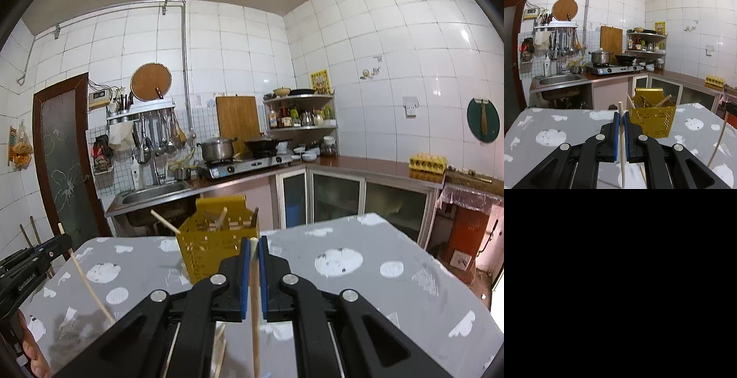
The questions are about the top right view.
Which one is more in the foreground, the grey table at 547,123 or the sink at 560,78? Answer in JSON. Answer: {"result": "grey table"}
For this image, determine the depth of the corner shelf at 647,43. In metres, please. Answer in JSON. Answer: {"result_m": 1.915}
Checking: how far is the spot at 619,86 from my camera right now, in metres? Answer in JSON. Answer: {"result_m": 1.415}
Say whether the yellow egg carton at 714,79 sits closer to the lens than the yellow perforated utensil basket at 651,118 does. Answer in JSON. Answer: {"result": false}
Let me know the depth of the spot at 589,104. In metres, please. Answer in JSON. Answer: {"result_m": 1.250}
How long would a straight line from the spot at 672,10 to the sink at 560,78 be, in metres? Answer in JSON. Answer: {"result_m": 2.154}
